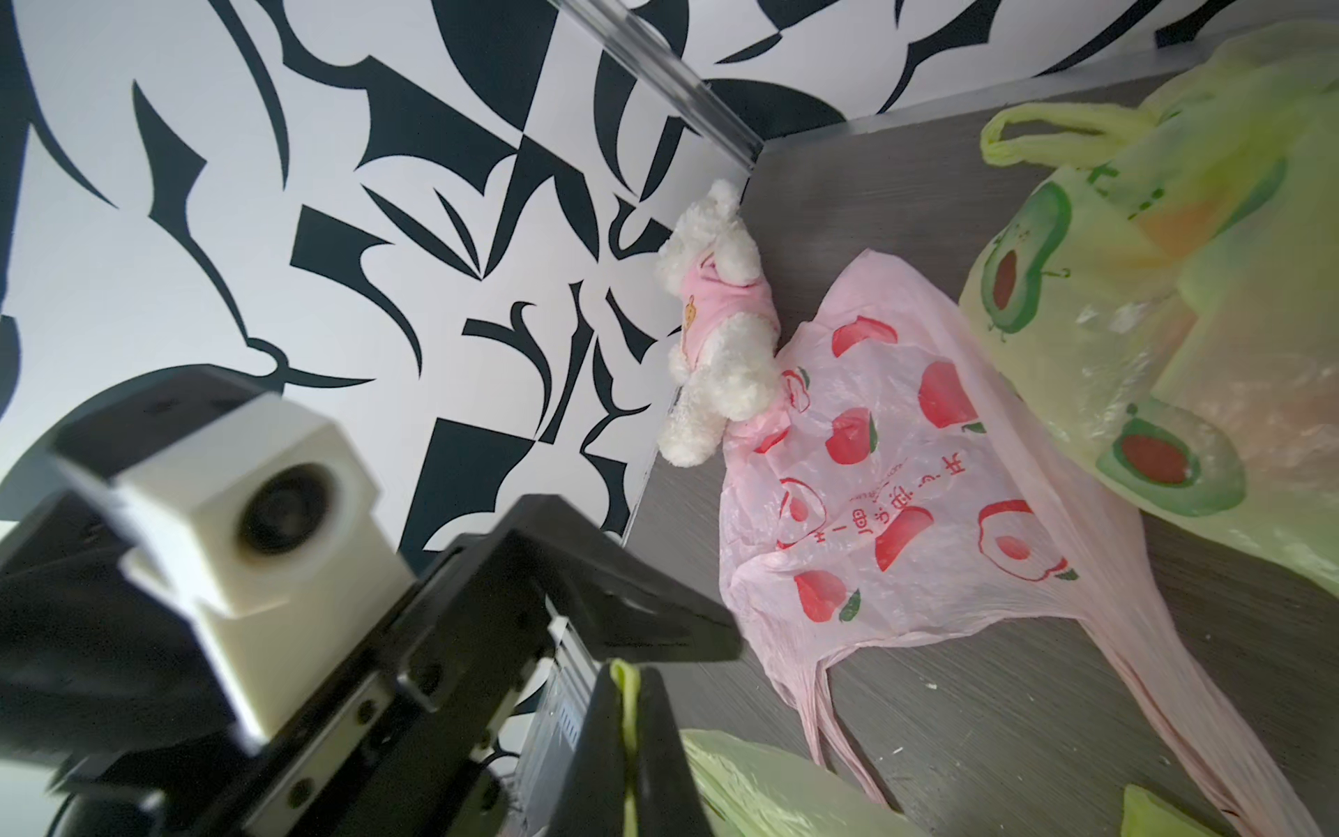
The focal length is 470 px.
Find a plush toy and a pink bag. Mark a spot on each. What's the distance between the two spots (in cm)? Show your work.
Plush toy: pixel (708, 268), depth ~ 51.3 cm
Pink bag: pixel (913, 521), depth ~ 36.3 cm
Offset in the image plane ~ 26.8 cm
Depth offset = 51.3 - 36.3 = 15.0 cm
Total distance = sqrt(offset in the image plane**2 + depth offset**2) = sqrt(26.8**2 + 15.0**2) = 30.7 cm
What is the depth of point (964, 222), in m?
0.412
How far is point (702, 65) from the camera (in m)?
0.567
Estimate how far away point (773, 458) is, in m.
0.459
